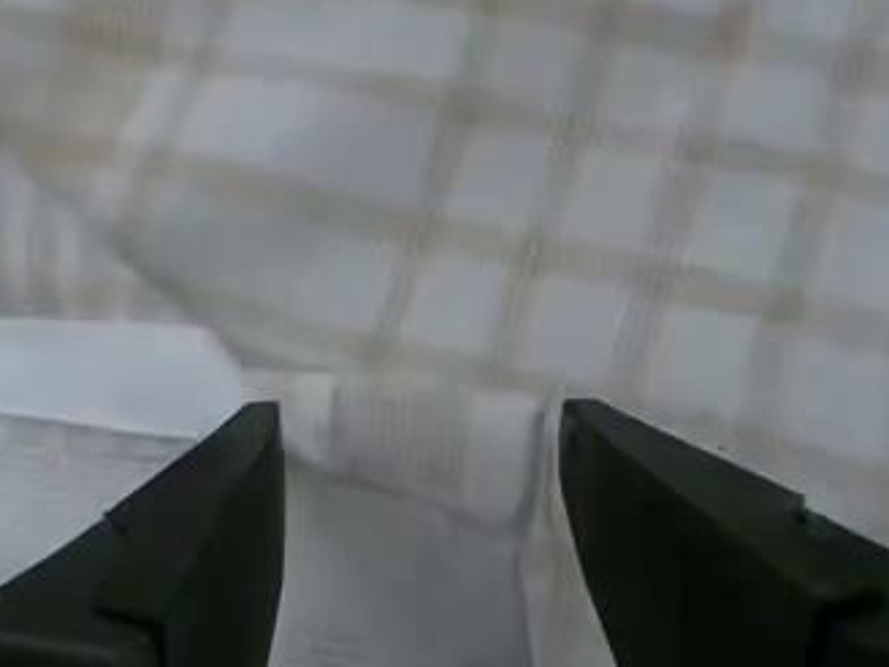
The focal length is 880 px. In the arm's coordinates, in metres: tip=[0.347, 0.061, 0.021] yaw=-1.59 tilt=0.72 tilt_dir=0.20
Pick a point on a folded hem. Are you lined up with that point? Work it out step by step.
Folded hem: pixel (397, 429)
Going straight down, the gripper lands at: (433, 479)
Offset right in the image: about -0.005 m
Offset up in the image: about 0.008 m
Image right, in the arm's axes = (cos(yaw), sin(yaw)) = (cos(-1.59), sin(-1.59)) = (-0.019, -1.000)
Image up, in the arm's axes = (-sin(yaw), cos(yaw)) = (1.000, -0.019)
Move = offset right * image right + offset up * image up = -0.005 * (-0.019, -1.000) + 0.008 * (1.000, -0.019) = (0.008, 0.005) m
Target = tip + move = (0.347, 0.061) + (0.008, 0.005) = (0.355, 0.066) m
Length of the move = sqrt(0.008^2 + 0.005^2) = 0.009 m
Lined up (within 0.02 m)? 0.009 < 0.02, so yes
